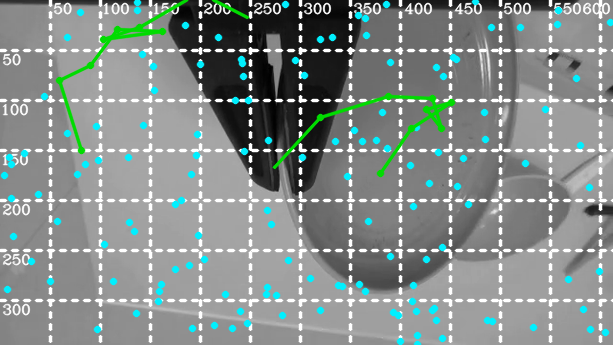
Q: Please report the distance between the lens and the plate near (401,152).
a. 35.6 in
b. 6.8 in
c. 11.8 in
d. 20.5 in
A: b
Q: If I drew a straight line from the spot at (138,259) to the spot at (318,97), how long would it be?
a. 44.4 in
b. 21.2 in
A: b
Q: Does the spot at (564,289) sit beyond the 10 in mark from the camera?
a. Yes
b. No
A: a
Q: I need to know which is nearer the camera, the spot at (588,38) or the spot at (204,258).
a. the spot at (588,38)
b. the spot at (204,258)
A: b
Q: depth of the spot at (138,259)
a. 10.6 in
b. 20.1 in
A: b
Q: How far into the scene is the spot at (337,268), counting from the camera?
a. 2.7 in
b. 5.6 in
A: b
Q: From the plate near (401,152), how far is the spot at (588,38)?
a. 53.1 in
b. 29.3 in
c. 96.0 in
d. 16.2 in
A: a
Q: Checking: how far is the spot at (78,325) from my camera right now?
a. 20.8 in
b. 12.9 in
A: a
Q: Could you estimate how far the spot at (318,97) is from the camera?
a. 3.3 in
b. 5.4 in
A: a
